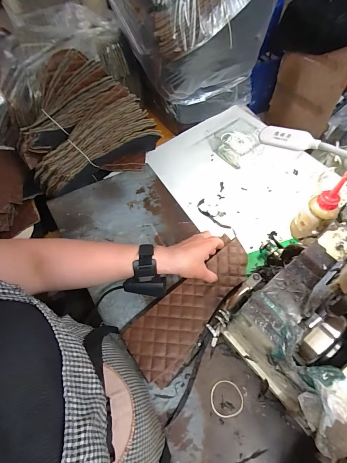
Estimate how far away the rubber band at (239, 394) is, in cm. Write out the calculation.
Edge pixels: (226, 380), (226, 419)
Physical size: about 6.1 cm
Size in pixels = 419 - 380 = 39 px
Focal length: about 270 px
Distance = focal length * physical size / size in pixels = 270 * 6.1 / 39 = 42.2 cm
